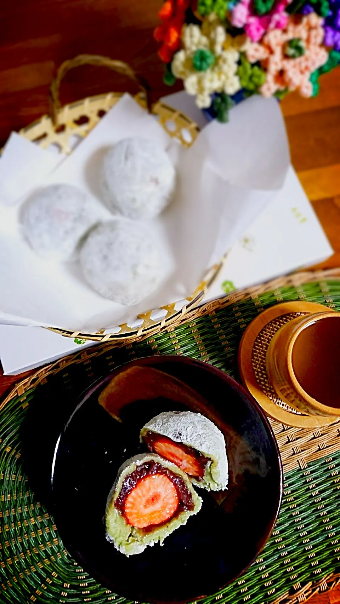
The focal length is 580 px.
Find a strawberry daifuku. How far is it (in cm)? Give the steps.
Location: (147, 503)
Endpoints: (115, 546), (176, 465)
Apparent size = sqrt((176 - 115)^2 + (546 - 465)^2) = 101 px
Actual size ≈ 6.1 cm
Depth = focal length * actual size / apparent size = 580 * 6.1 / 101 = 35.0 cm
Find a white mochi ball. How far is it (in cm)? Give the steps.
Location: (122, 261)
Endpoints: (96, 226), (147, 295)
Apparent size = sqrt((147 - 96)^2 + (295 - 226)^2) = 86 px
Actual size ≈ 5.6 cm
Depth = focal length * actual size / apparent size = 580 * 5.6 / 86 = 37.8 cm
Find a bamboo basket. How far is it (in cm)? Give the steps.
Location: (82, 127)
Endpoints: (82, 54), (157, 329)
Apparent size = sqrt((157 - 82)^2 + (329 - 54)^2) = 285 px
Actual size ≈ 18.4 cm
Depth = focal length * actual size / apparent size = 580 * 18.4 / 285 = 37.4 cm
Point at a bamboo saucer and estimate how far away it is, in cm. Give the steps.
Location: (258, 362)
Endpoints: (268, 308), (282, 423)
Apparent size = sqrt((282 - 268)^2 + (423 - 308)^2) = 116 px
Actual size ≈ 7.6 cm
Depth = focal length * actual size / apparent size = 580 * 7.6 / 116 = 38.0 cm
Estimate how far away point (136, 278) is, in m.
0.37
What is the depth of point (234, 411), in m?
0.35
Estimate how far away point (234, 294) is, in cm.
39.0
